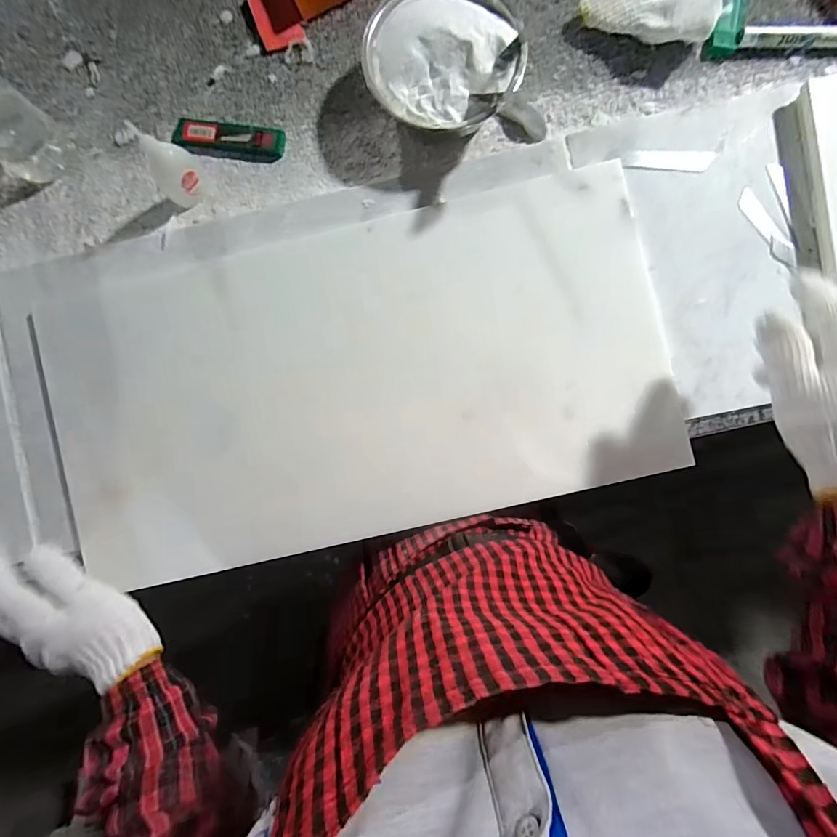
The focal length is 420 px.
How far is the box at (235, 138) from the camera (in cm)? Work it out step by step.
Edges: (172, 133), (284, 148)
True span: about 11.9 cm
Span in the image = sqrt((284 - 172)^2 + (148 - 133)^2) = 113 px
Depth = focal length * true span / span in the image = 420 * 11.9 / 113 = 44.2 cm
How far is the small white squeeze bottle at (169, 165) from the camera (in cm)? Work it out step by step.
Edges: (125, 121), (200, 202)
True span: about 10.5 cm
Span in the image = sqrt((200 - 125)^2 + (202 - 121)^2) = 110 px
Depth = focal length * true span / span in the image = 420 * 10.5 / 110 = 40.1 cm
